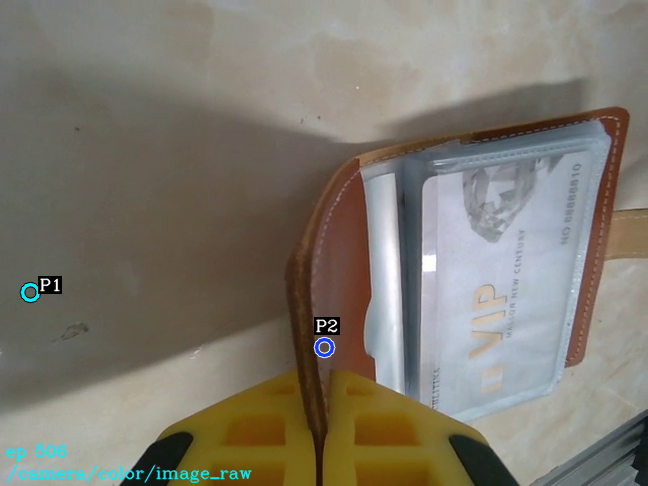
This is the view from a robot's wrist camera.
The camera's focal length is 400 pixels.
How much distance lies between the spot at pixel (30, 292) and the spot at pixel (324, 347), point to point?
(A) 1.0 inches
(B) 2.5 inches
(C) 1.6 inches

B

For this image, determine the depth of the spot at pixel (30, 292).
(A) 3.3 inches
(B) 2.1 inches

A

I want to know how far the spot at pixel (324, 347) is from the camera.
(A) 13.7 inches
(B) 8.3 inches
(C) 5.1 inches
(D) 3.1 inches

D

